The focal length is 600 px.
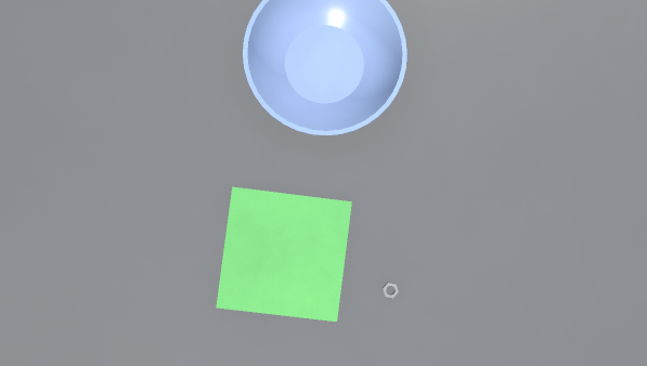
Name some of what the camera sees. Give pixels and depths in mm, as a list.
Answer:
- tile (284, 255): 410 mm
- nut (390, 295): 410 mm
- bowl (324, 53): 412 mm

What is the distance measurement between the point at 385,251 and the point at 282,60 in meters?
0.150

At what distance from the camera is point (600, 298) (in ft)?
1.370

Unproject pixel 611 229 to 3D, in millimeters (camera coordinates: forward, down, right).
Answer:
(418, 33, 204)

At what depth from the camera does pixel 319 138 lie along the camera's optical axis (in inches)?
16.34

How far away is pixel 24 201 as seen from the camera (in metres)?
0.411

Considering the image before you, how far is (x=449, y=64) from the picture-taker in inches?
16.43

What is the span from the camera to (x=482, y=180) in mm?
417

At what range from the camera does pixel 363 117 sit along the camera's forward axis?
1.271ft

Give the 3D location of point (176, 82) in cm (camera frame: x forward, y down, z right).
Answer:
(41.4, -6.9, -10.1)

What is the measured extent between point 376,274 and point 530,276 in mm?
108

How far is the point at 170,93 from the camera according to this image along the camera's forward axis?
0.414 meters

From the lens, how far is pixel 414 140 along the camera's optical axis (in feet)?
1.366

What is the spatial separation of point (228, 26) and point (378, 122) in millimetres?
124
